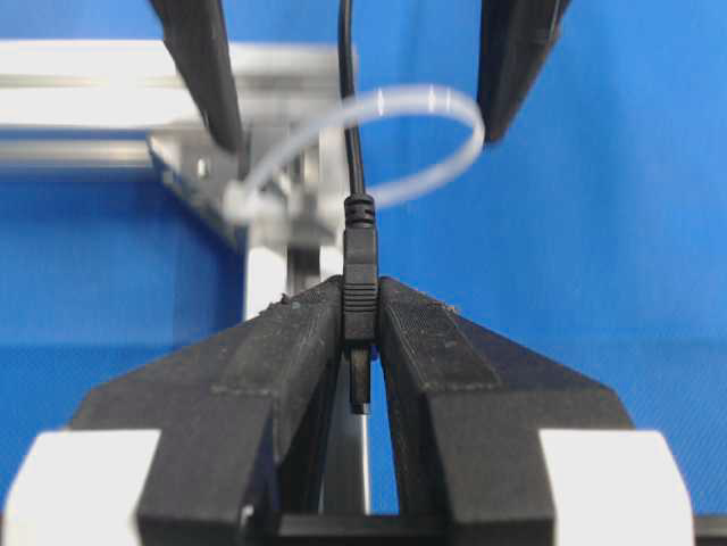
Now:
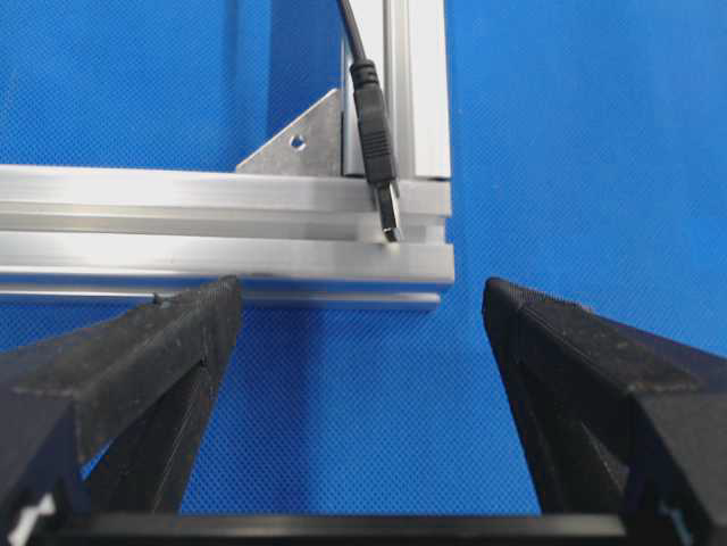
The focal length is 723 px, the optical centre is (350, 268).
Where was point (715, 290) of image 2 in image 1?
out of view
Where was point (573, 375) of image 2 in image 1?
on the gripper
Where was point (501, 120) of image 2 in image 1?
out of view
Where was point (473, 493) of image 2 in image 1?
out of view
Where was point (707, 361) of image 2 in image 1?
on the gripper
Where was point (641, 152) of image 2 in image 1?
out of view
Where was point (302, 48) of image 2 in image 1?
out of view
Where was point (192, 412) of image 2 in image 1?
on the gripper
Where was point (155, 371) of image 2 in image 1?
on the gripper
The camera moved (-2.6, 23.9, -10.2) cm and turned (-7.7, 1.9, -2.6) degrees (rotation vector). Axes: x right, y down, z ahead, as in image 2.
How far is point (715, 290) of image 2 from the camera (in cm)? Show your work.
Match in image 1: out of view, so can't triangulate
Depth by eye ≈ 22.8 cm
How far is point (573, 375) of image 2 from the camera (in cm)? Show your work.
Match in image 1: it moves with the camera, so can't triangulate
Depth by eye ≈ 10.4 cm
